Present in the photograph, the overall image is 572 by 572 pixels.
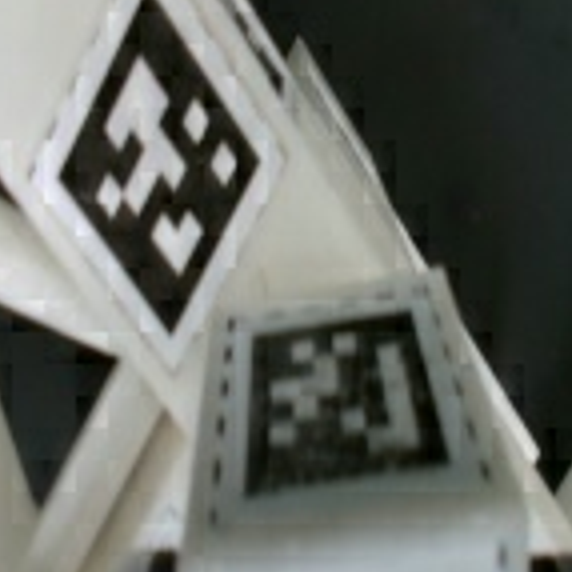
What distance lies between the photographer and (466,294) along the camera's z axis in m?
0.200

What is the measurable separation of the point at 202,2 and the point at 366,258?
0.034 metres

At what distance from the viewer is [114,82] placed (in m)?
0.097

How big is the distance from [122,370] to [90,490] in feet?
0.046

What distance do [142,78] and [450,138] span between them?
0.388 ft

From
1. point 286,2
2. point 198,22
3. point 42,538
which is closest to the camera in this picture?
point 198,22

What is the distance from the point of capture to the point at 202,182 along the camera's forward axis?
0.099 meters

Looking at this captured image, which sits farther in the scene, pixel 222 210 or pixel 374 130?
pixel 374 130

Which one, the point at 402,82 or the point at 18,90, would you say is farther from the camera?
the point at 402,82

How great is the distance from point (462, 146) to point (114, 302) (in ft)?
0.404

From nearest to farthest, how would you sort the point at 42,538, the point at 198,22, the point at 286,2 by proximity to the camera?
1. the point at 198,22
2. the point at 42,538
3. the point at 286,2

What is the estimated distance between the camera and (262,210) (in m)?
0.100

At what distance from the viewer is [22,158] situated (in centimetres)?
9.9

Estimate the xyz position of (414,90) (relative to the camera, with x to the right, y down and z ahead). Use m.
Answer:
(0.038, -0.033, 0.188)

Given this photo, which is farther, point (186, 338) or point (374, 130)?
point (374, 130)

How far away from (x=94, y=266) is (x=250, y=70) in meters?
0.030

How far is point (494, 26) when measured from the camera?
185 mm

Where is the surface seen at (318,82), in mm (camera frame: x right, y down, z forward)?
(9, -33, 178)

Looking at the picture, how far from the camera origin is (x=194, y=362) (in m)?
0.104

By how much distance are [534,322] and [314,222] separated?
5.00 inches

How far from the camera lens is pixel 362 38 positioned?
18.4cm

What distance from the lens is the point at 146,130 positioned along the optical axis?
9.8 centimetres

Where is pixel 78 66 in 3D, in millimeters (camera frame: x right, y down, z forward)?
(-32, -19, 97)
